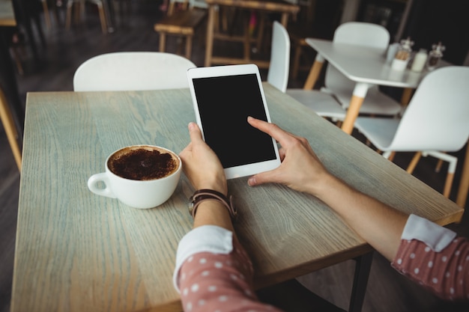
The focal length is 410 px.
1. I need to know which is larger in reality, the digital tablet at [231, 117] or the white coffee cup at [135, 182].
the digital tablet
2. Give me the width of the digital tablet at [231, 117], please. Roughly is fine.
12 centimetres
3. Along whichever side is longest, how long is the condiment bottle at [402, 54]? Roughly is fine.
14 centimetres
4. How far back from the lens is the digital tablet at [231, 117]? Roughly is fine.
72 centimetres
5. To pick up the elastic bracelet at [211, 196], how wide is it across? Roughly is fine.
7 centimetres
